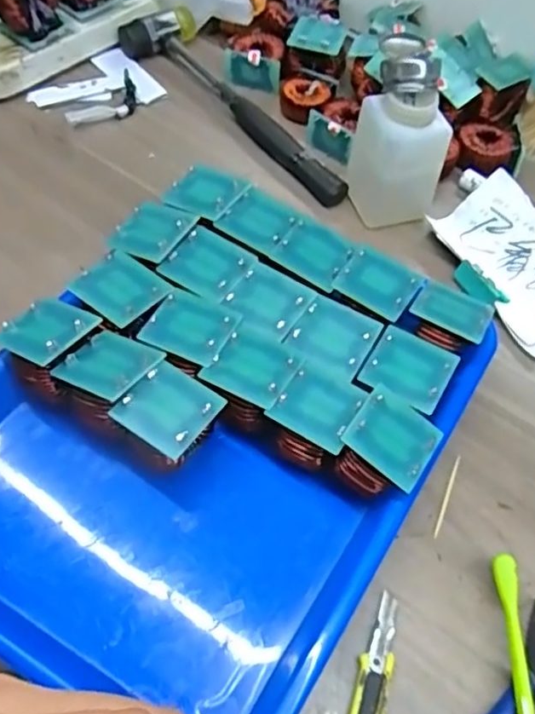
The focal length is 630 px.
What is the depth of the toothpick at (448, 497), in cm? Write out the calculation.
Opposite edges: (458, 456), (434, 538)
Actual span ≈ 5.2 cm
Span in the image = √((458 - 434)² + (538 - 456)²) = 85 px
Depth = focal length · actual span / span in the image = 630 · 5.2 / 85 = 38.5 cm
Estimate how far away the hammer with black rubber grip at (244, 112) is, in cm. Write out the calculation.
Opposite edges: (132, 20), (329, 208)
Actual span ≈ 23.1 cm
Span in the image = √((329 - 132)² + (208 - 20)²) = 272 px
Depth = focal length · actual span / span in the image = 630 · 23.1 / 272 = 53.5 cm
